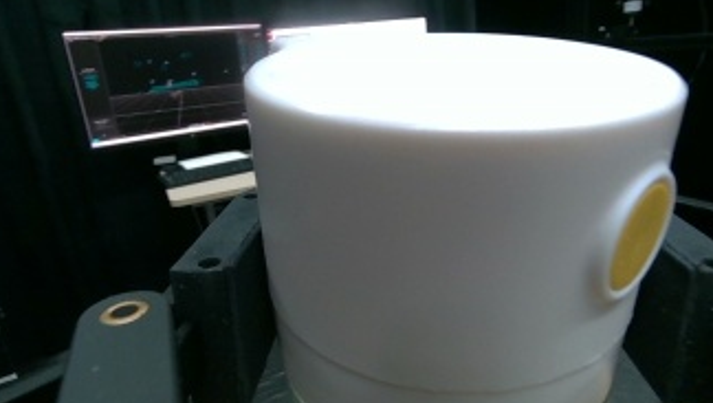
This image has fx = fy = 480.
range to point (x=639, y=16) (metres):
1.27
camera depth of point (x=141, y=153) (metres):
2.18
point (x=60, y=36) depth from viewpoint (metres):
1.80
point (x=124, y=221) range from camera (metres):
2.20
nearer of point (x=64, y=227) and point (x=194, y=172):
point (x=194, y=172)
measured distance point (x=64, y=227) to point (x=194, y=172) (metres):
0.75
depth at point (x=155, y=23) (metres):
2.14
